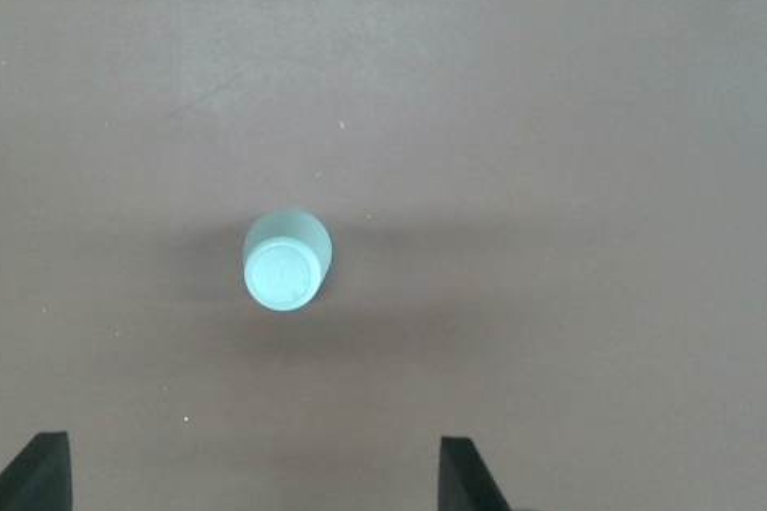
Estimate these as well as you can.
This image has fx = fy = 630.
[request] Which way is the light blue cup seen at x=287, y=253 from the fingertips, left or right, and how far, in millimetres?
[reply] right by 2 mm
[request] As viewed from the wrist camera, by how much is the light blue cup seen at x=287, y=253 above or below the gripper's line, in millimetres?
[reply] up by 5 mm
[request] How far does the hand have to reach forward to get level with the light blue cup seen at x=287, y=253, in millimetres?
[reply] 292 mm
